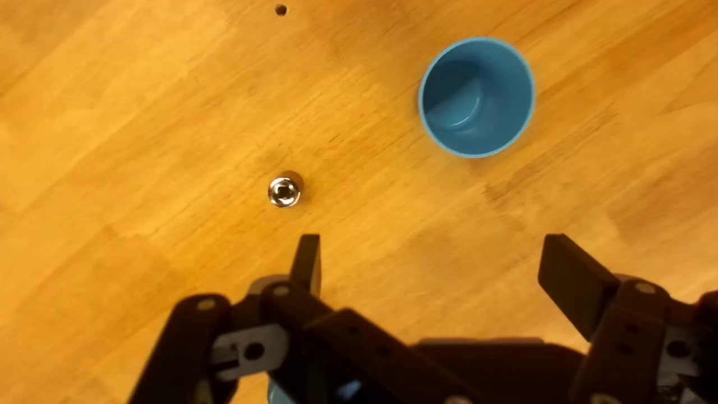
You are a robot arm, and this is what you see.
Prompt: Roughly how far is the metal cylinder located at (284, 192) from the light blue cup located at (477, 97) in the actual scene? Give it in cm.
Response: The vector from the metal cylinder located at (284, 192) to the light blue cup located at (477, 97) has a length of 18.2 centimeters.

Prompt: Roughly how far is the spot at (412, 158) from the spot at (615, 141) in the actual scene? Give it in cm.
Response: The vector from the spot at (412, 158) to the spot at (615, 141) has a length of 17.7 centimeters.

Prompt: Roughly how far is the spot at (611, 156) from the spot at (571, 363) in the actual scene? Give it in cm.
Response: The vector from the spot at (611, 156) to the spot at (571, 363) has a length of 33.2 centimeters.

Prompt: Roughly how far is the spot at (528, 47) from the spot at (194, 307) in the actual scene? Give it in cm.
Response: The vector from the spot at (528, 47) to the spot at (194, 307) has a length of 33.5 centimeters.

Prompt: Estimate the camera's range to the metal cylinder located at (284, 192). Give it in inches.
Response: From the viewpoint of this photo, the metal cylinder located at (284, 192) is 14.0 inches away.

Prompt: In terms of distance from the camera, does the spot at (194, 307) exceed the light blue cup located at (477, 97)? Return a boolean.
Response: False

